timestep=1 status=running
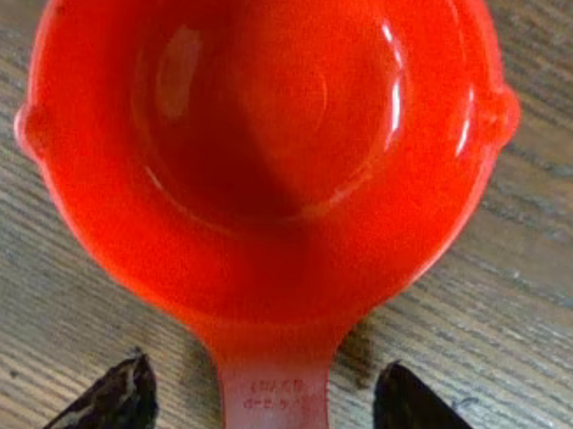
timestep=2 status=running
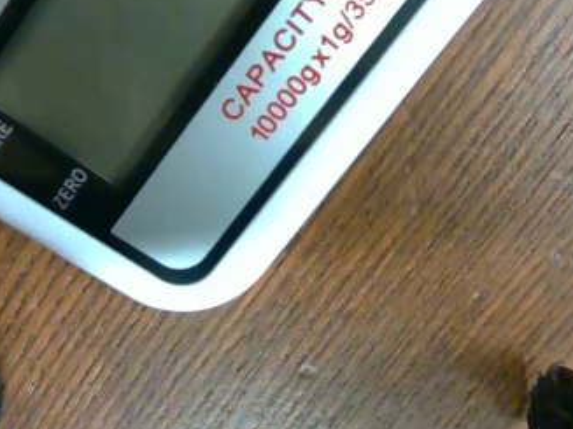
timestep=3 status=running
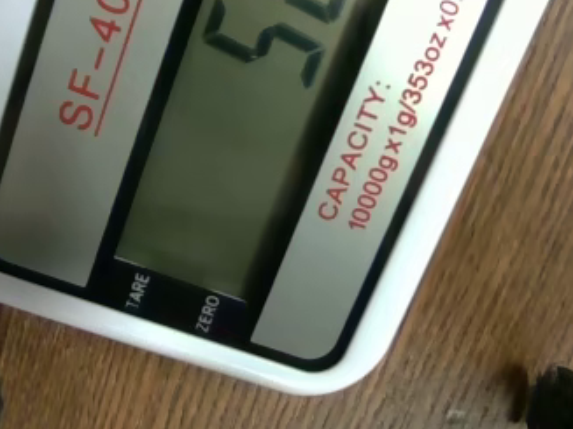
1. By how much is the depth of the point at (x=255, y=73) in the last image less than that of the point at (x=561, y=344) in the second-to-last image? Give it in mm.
26 mm
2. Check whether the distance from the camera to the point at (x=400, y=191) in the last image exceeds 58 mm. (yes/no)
yes
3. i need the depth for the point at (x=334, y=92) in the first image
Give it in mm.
95 mm
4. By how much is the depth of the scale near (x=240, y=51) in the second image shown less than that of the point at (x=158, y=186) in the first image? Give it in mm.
24 mm
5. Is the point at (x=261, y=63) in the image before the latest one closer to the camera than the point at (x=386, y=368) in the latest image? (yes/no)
yes
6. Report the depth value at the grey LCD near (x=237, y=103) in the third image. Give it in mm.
75 mm
